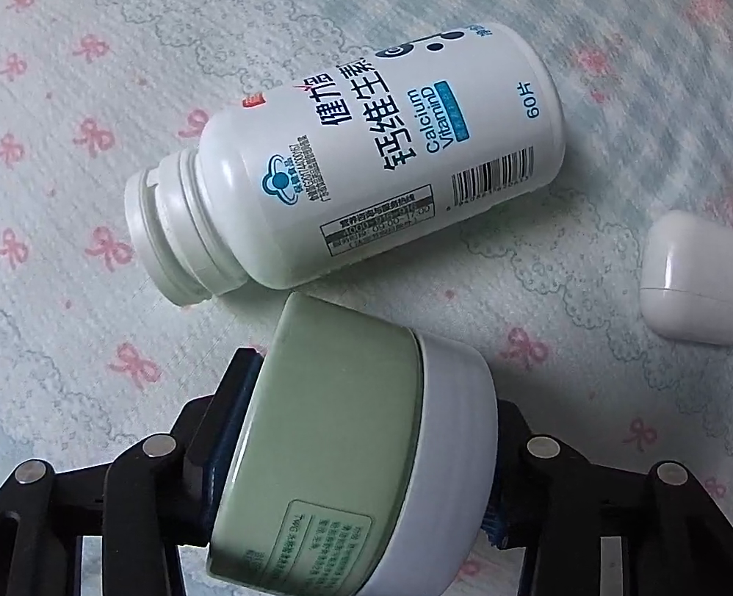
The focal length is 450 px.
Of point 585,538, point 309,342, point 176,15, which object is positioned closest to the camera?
point 585,538

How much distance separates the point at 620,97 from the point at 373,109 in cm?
10.3

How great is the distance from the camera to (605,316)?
125mm

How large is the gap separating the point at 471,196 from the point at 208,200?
0.054 meters

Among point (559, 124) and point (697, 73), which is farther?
point (697, 73)

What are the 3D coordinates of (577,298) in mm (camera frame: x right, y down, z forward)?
(63, 1, 124)

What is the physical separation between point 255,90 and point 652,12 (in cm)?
15.9

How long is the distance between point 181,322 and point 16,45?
126 mm

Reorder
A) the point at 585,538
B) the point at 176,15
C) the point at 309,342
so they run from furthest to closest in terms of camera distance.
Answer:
the point at 176,15
the point at 309,342
the point at 585,538

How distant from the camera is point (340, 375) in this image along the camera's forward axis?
0.250 feet

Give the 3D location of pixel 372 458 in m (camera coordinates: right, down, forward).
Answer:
(0.001, 0.026, 0.069)

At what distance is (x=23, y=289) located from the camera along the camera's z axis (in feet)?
0.359

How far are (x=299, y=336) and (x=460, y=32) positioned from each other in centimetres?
7.5

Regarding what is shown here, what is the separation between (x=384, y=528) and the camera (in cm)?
6.6

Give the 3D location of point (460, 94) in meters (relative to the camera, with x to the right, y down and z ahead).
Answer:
(0.019, -0.039, 0.080)

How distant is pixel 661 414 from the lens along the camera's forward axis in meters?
0.126

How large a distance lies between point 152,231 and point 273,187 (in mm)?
28

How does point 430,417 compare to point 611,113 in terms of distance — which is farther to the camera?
point 611,113

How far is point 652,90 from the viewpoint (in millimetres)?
127

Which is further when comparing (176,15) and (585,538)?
(176,15)

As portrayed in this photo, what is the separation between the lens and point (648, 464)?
126mm

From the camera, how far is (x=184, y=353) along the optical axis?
0.114 meters

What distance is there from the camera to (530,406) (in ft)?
0.404
